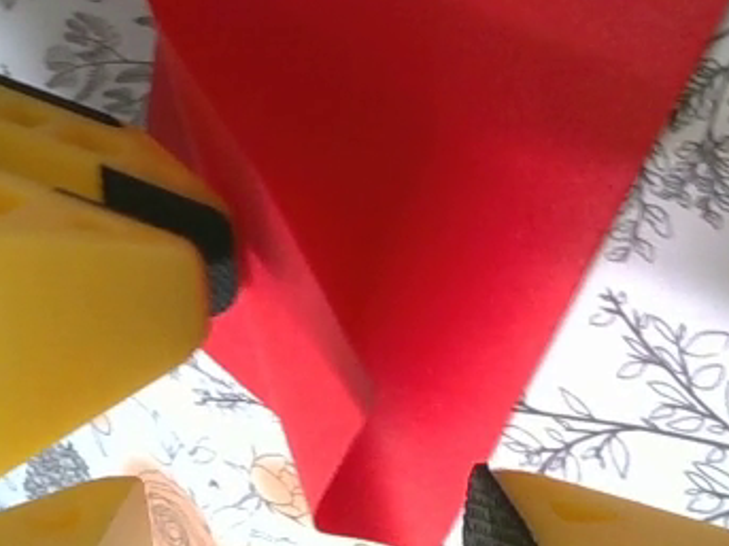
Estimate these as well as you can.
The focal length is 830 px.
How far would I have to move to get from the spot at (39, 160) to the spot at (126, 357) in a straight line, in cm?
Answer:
Around 3.7 cm.
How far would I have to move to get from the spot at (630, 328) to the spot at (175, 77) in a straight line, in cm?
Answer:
Around 9.4 cm.
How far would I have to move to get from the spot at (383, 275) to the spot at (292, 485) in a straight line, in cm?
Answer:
Around 6.7 cm.
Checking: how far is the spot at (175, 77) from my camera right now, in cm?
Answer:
The depth is 15.7 cm.
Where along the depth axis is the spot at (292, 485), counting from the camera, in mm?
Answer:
The camera is 188 mm from the spot at (292, 485).
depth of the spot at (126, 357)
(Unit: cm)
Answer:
Somewhere near 10.2 cm.
